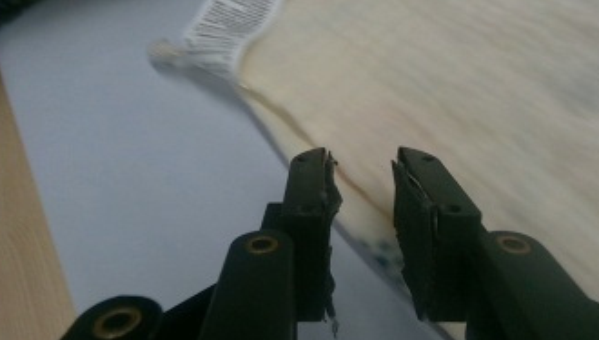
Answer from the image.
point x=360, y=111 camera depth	15.1 cm.
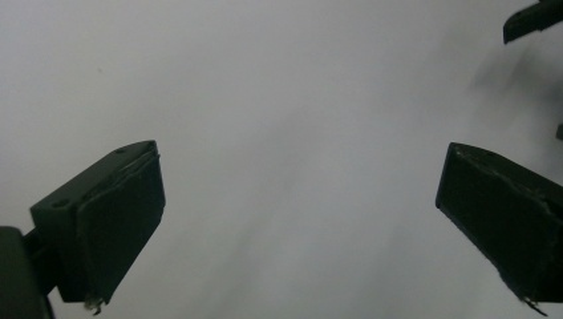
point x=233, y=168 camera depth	20.7 cm.
